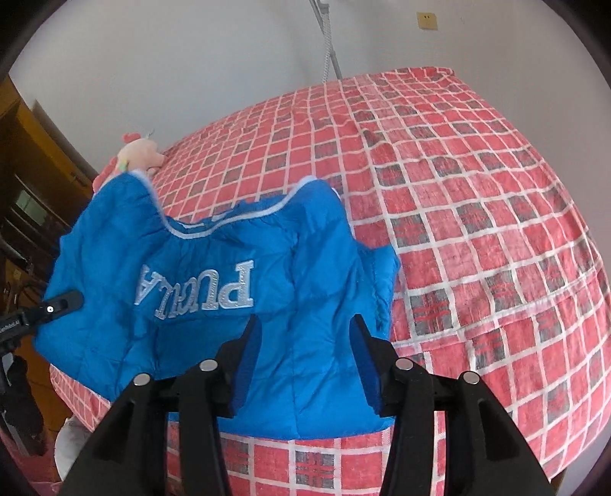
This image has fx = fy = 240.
Can you tell how far the bed near (477, 229) is from the camera?
0.228 metres

Please estimate how far the spot at pixel (285, 279) lies from the bed near (477, 229).
0.236 metres

Does the spot at pixel (217, 252) or the spot at pixel (285, 279) sit farther from the camera?
the spot at pixel (217, 252)

the spot at pixel (302, 260) further than 0.4 metres from cam
no

